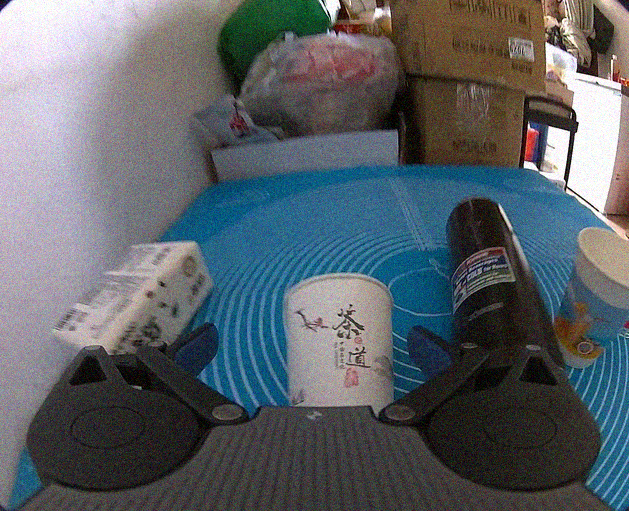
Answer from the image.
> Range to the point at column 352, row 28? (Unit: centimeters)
72.0 cm.
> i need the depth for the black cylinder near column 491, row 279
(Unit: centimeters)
14.5 cm.
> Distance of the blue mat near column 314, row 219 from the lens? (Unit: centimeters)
36.4 cm.
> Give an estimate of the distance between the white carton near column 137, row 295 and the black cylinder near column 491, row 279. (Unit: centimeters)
22.8 cm.
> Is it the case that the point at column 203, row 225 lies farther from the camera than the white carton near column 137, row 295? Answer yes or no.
Yes.
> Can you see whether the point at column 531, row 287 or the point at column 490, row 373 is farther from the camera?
The point at column 531, row 287.
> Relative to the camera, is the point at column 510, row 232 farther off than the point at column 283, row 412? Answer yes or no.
Yes.
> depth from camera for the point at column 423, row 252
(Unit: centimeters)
28.0 cm.
